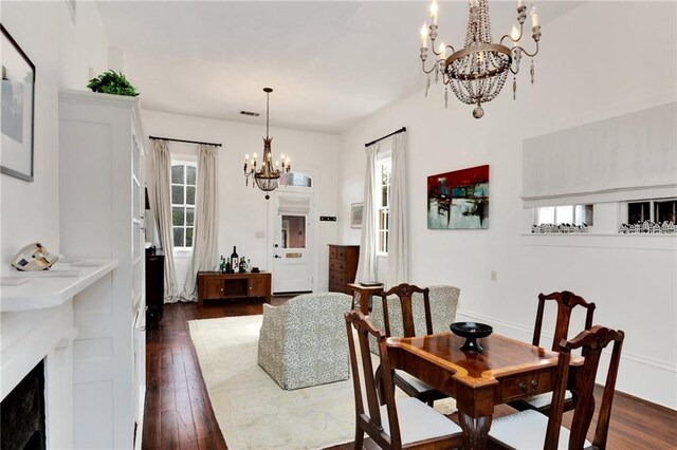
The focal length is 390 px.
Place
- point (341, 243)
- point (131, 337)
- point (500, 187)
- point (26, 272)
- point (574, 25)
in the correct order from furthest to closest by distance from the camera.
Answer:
point (341, 243)
point (500, 187)
point (574, 25)
point (131, 337)
point (26, 272)

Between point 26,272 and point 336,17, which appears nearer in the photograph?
point 26,272

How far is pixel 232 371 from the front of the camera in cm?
375

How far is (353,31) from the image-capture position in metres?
4.23

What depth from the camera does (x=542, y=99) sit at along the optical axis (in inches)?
162

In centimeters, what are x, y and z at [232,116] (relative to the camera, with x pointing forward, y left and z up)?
(741, 201, 205)

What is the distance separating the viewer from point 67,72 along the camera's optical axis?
7.82ft

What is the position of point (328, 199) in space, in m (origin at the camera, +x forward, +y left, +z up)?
(8.66, 0.22, 0.57)

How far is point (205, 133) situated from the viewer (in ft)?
24.9

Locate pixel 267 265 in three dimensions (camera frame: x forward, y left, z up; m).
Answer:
(8.05, 1.46, -0.84)

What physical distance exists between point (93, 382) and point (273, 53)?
13.0ft

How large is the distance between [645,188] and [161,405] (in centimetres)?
421

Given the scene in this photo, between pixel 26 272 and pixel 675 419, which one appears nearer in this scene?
pixel 26 272

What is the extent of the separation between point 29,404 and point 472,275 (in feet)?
14.7

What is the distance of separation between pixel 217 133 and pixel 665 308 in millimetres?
7188

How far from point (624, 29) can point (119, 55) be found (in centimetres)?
527

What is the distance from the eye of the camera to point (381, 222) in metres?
7.07

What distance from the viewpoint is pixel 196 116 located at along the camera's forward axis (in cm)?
747

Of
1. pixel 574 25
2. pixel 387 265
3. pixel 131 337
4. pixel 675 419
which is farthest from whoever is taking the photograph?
pixel 387 265

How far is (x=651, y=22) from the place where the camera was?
3225mm

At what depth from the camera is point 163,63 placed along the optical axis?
5.06 meters

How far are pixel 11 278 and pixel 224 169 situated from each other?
6.75 metres

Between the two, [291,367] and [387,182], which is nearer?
[291,367]
